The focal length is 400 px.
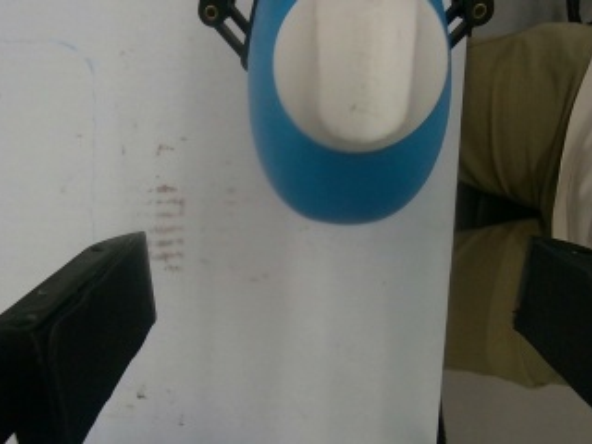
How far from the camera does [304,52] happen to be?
7.1 cm

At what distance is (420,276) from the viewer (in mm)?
332

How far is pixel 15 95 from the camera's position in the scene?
0.328 metres

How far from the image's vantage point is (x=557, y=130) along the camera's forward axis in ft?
1.305

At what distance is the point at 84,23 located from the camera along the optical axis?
1.058 feet

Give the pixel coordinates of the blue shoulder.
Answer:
(345, 185)

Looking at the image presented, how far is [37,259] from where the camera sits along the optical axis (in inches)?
13.28

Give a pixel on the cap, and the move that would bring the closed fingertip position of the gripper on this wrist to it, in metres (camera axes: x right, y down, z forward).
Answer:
(357, 71), offset (0.002, -0.033, -0.046)

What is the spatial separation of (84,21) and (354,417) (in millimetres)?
398

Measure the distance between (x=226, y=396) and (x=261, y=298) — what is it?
0.092 meters

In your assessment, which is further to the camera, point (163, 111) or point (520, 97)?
point (520, 97)

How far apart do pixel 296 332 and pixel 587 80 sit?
0.368 meters

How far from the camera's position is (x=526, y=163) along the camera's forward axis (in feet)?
1.381

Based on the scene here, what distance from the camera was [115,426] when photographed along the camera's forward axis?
0.347 m

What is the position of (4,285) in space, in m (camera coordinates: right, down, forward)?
(-0.250, 0.055, 0.340)

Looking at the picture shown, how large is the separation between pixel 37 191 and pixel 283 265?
0.216 metres

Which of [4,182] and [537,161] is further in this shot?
[537,161]

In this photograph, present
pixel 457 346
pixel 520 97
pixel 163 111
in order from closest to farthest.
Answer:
pixel 163 111 < pixel 520 97 < pixel 457 346

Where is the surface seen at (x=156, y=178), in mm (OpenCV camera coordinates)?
(-115, -36, 330)
